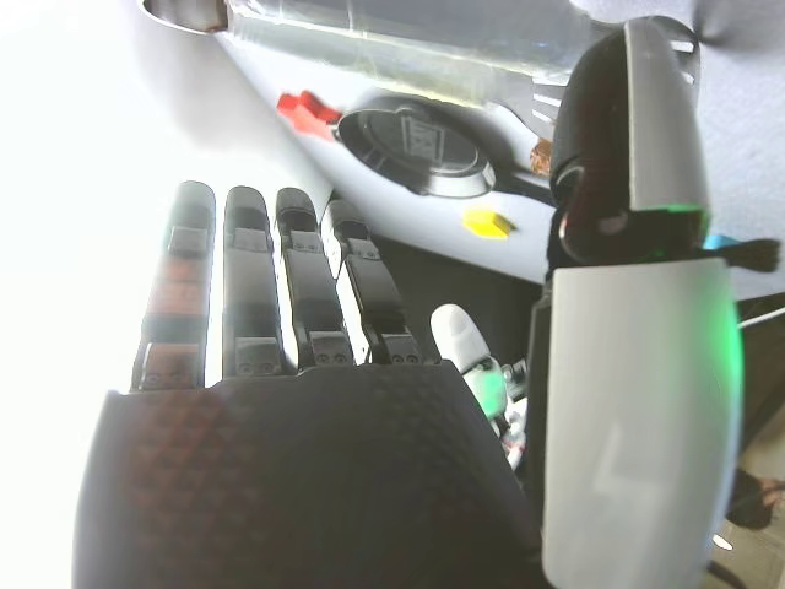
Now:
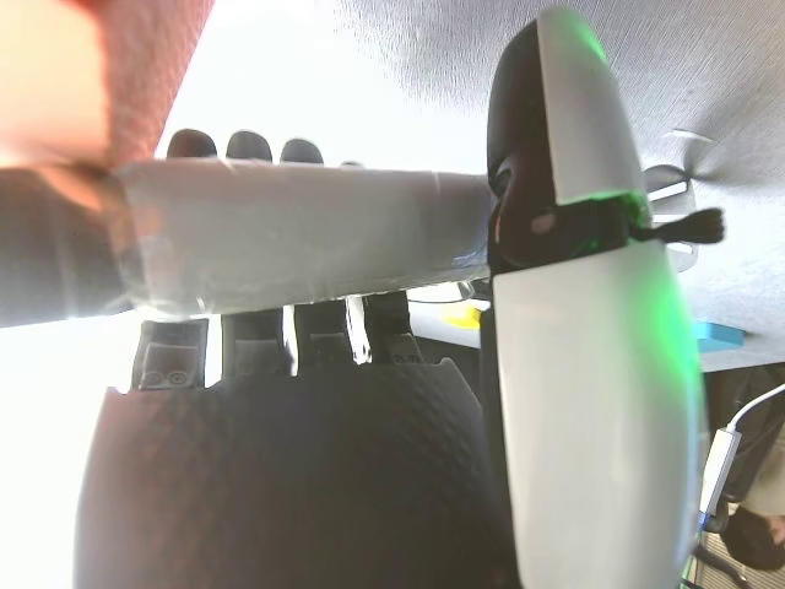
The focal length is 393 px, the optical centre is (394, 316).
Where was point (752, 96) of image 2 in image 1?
out of view
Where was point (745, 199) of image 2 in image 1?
[749, 70]
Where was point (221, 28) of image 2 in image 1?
out of view
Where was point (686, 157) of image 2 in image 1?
[695, 16]
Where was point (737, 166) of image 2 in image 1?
[741, 26]
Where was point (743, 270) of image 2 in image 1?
[751, 163]
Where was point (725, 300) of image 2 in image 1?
[734, 203]
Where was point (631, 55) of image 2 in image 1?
out of view
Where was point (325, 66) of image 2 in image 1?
out of view
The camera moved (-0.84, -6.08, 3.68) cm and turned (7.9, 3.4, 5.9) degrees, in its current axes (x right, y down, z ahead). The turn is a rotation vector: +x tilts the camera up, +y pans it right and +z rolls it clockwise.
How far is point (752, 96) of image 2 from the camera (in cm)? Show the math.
In image 1: out of view, so can't triangulate
Estimated depth: about 12.5 cm
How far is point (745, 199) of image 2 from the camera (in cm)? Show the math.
In image 1: (749, 70)
Lens distortion: too large to triangulate
Estimated depth: about 17.5 cm
